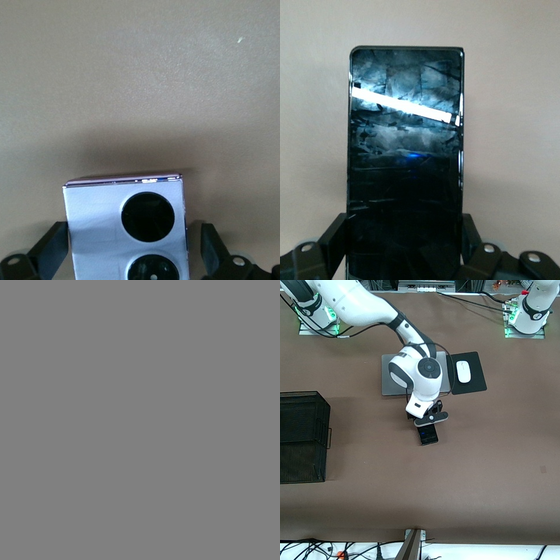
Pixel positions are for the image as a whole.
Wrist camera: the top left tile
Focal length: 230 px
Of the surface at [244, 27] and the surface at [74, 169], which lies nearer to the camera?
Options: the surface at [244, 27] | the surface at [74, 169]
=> the surface at [244, 27]
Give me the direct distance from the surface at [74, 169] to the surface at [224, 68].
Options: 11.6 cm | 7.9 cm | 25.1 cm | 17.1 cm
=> 11.6 cm
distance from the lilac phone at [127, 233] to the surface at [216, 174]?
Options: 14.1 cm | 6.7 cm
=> 6.7 cm
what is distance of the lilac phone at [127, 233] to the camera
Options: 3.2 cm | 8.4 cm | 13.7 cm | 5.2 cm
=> 13.7 cm
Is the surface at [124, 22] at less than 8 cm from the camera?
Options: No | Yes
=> No
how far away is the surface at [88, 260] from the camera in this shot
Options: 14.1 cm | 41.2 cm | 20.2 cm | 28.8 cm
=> 14.1 cm
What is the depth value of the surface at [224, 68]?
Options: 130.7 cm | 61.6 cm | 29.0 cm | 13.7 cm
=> 13.7 cm
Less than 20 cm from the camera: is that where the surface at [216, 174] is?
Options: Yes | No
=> Yes
